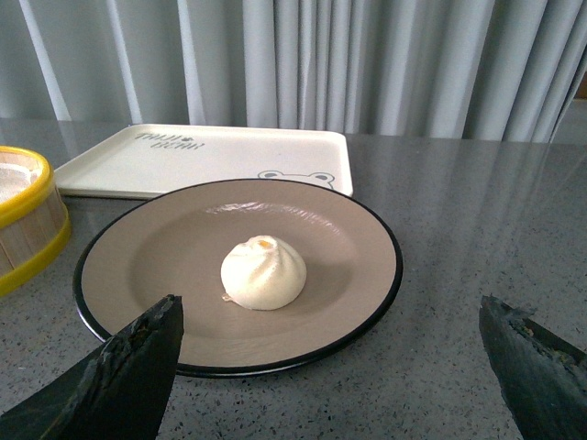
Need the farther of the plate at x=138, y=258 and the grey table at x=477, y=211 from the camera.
the grey table
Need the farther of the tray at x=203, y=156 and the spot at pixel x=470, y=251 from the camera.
the tray at x=203, y=156
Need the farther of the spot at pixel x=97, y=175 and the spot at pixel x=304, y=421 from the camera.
the spot at pixel x=97, y=175
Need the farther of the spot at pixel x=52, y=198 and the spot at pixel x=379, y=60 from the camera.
the spot at pixel x=379, y=60
